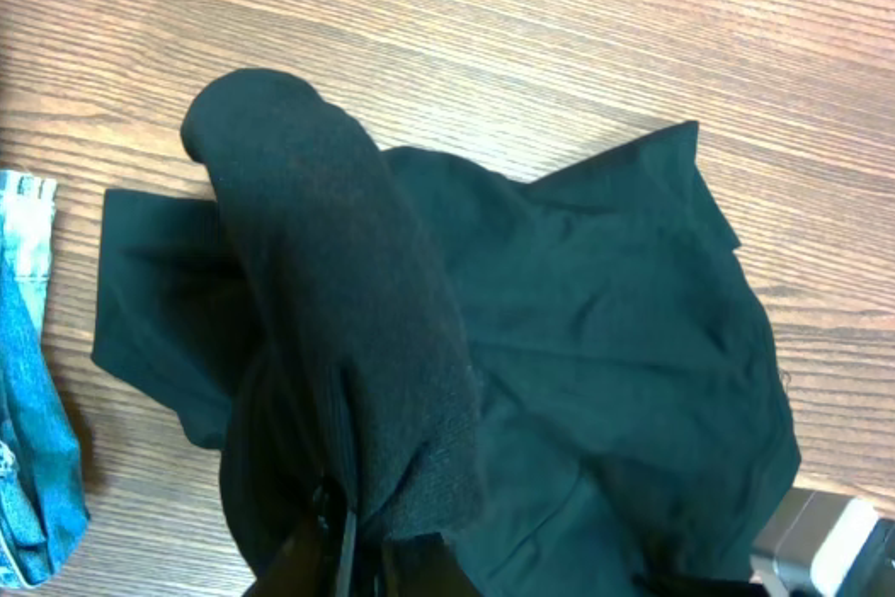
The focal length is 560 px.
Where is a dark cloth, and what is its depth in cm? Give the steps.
Location: (633, 468)
Edges: (99, 304), (776, 374)
Apparent span = √((776 - 99)² + (374 - 304)²) = 681 px
Real span ≈ 41.4 cm
Depth = focal length × real span / apparent span = 560 × 41.4 / 681 = 34.0 cm
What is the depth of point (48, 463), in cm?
25.3
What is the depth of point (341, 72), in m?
0.338
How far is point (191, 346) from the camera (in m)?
0.289
